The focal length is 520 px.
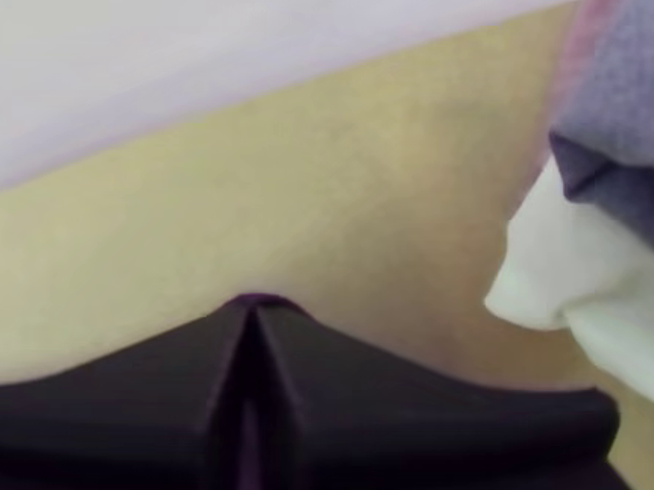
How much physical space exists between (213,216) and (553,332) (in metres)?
0.154

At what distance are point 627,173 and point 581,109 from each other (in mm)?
21

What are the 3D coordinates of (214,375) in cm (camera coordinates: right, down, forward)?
(-1.3, 1.6, 6.2)

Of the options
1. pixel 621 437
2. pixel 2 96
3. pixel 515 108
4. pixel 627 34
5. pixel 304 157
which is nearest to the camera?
pixel 627 34

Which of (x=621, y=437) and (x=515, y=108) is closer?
(x=621, y=437)

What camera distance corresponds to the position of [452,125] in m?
0.210

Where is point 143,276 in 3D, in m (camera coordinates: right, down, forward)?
(-0.087, 0.016, 0.238)

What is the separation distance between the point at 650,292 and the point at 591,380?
0.245 feet

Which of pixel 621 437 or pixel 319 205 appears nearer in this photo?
pixel 621 437

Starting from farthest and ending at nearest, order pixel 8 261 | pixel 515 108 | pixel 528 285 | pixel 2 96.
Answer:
pixel 2 96, pixel 8 261, pixel 515 108, pixel 528 285

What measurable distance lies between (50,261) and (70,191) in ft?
0.137

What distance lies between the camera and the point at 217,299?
0.223 m

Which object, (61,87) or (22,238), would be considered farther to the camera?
(61,87)

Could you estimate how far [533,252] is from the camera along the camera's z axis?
0.427 ft

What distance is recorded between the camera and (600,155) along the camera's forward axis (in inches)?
4.01

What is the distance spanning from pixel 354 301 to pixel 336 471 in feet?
0.544

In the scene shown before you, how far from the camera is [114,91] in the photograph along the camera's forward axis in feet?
1.095

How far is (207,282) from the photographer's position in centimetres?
22.7

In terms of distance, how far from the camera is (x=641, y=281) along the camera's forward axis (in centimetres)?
10.9

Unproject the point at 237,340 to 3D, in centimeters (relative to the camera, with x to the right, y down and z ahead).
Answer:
(-1.3, 1.5, 7.8)

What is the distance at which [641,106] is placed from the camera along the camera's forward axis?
87 millimetres

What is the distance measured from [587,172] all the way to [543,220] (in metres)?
0.023

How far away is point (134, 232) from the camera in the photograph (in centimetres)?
24.6
